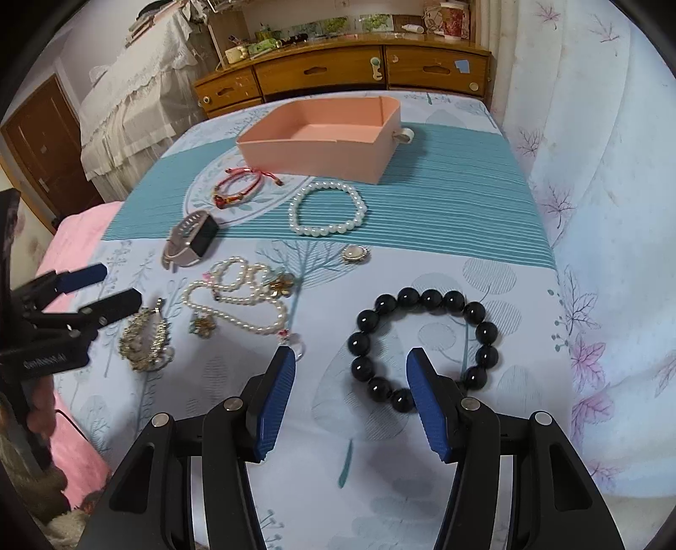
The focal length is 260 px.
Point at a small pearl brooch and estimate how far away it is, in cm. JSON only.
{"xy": [354, 254], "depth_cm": 19.7}
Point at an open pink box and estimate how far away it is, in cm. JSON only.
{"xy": [317, 144], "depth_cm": 21.9}
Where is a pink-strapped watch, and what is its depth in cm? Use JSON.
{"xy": [192, 246], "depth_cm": 21.3}
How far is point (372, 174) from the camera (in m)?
0.230
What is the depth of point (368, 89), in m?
0.719
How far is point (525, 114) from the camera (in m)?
0.380
